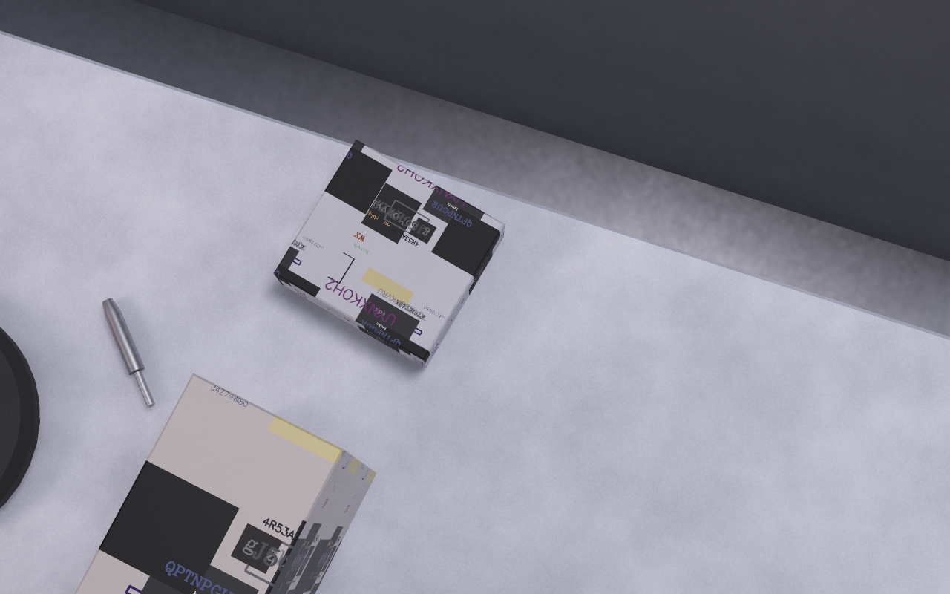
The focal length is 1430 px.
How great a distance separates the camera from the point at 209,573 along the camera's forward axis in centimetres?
49.1

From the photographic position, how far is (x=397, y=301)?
0.648 metres

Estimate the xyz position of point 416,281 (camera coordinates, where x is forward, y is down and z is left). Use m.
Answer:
(0.649, -0.007, 0.026)

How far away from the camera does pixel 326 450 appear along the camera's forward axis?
49.8cm

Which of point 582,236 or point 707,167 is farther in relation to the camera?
point 707,167

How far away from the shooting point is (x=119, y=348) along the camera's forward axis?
2.191 feet

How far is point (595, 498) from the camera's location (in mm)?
662

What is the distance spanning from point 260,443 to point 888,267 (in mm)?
1069

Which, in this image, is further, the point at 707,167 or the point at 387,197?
the point at 707,167

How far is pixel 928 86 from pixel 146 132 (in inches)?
24.00

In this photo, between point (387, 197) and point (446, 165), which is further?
point (446, 165)

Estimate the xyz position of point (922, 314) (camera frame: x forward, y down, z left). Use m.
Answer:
(1.436, 0.017, -0.448)

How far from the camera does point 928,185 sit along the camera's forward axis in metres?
1.252

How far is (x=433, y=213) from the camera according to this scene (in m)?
0.655

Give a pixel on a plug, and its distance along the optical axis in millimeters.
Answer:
(127, 347), 667 millimeters

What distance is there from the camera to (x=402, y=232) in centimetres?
65.3

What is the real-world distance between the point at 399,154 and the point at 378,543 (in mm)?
847
